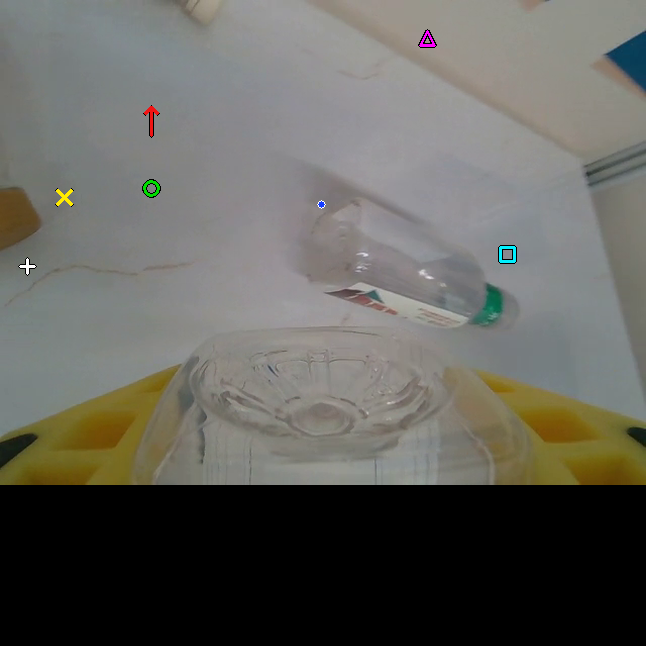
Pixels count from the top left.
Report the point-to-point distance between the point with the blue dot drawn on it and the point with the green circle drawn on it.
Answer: 5.1 inches
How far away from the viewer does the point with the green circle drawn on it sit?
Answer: 9.7 inches
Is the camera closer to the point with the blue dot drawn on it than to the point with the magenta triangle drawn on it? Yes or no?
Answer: yes
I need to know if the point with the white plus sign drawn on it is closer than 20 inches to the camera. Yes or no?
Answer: yes
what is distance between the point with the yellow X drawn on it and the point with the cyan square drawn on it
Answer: 16.9 inches
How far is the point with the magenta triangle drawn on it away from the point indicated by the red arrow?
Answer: 12.6 inches
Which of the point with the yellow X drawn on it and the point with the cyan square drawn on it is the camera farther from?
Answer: the point with the cyan square drawn on it
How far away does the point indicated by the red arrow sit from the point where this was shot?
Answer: 10.3 inches
